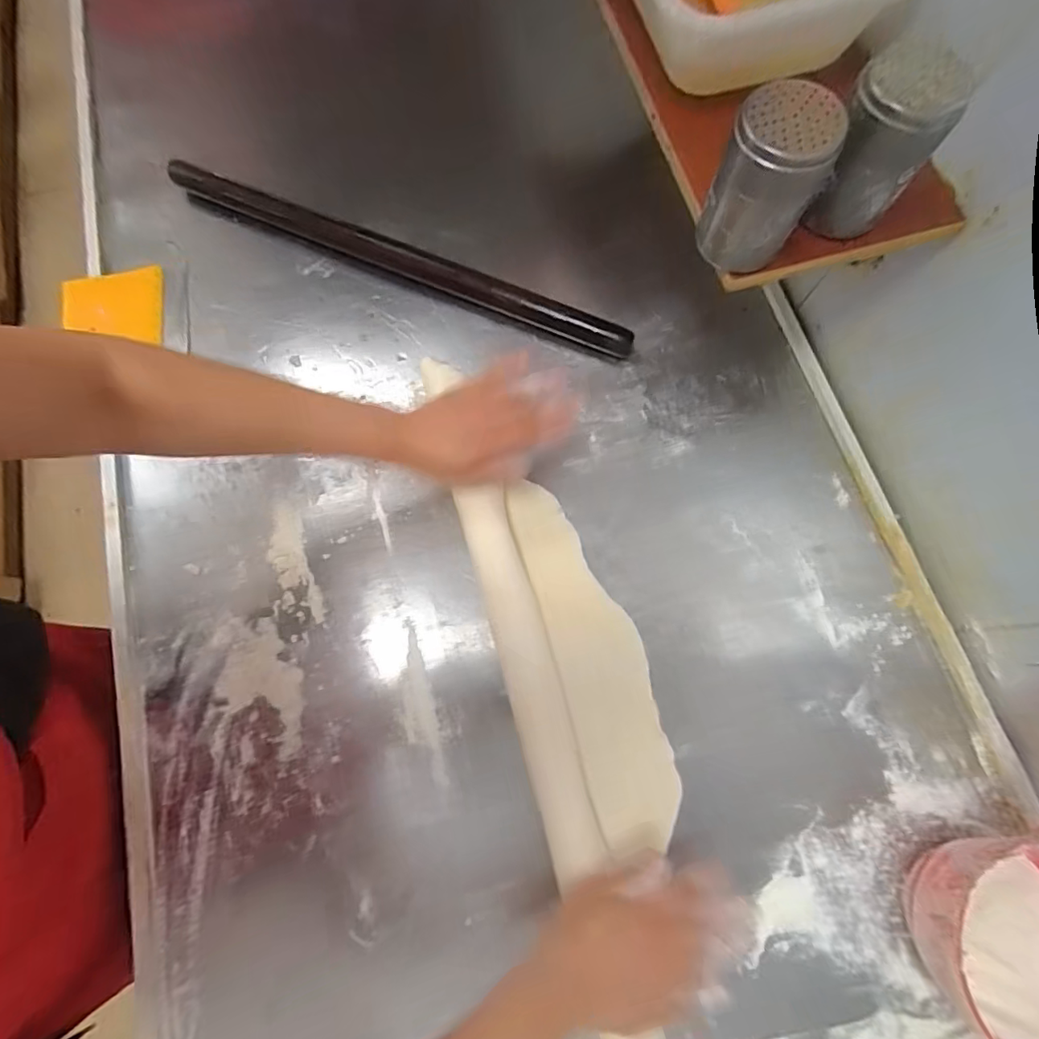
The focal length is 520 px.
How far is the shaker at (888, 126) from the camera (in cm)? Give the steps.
Endpoints: (938, 41), (838, 239)
Real size ≈ 15.5 cm
Size in pixels = √((938 − 838)² + (239 − 41)²) = 222 px
Distance = focal length × real size / size in pixels = 520 × 15.5 / 222 = 36.3 cm
